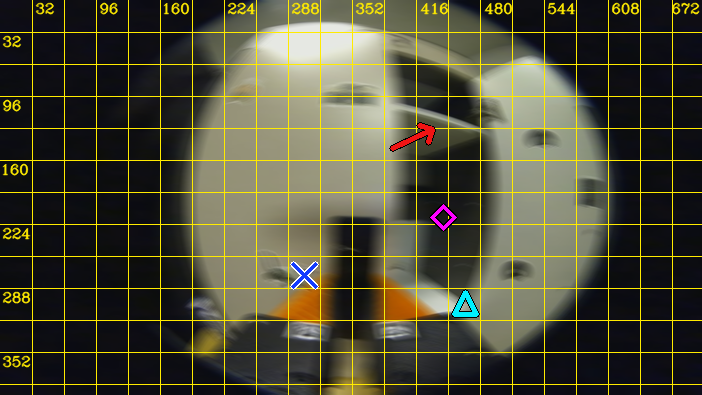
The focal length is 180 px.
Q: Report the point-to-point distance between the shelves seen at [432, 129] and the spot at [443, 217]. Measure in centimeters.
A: 26.6
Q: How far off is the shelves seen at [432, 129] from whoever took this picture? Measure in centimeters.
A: 29.3
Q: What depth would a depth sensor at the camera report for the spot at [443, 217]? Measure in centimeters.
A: 42.6
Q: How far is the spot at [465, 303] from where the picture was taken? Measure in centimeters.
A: 26.9
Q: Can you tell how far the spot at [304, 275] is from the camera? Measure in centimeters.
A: 14.4
